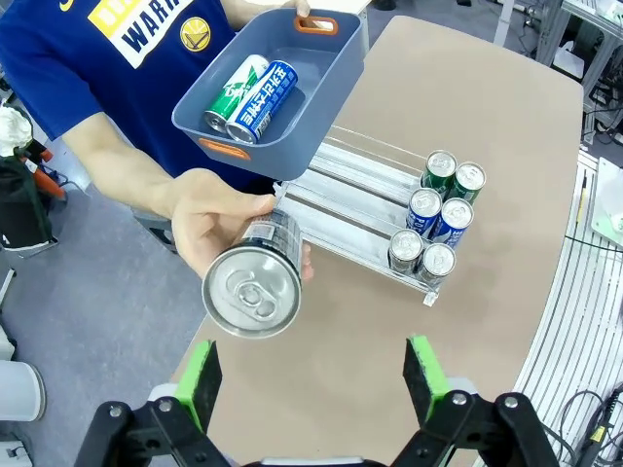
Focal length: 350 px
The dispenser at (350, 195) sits 28 inches from the camera.
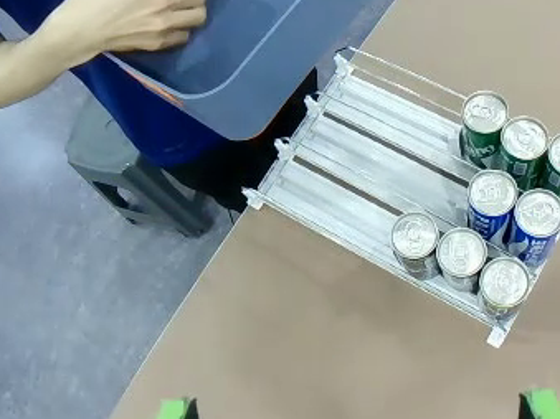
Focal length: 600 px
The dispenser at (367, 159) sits 31 inches from the camera.
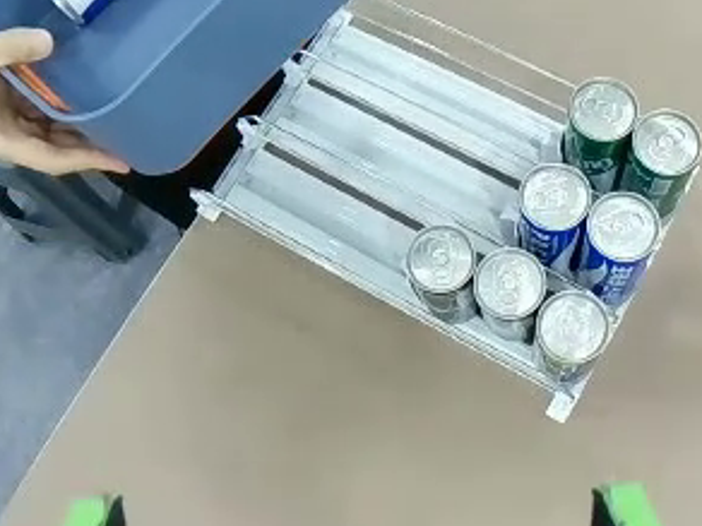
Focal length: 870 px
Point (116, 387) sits 30 inches from the camera.
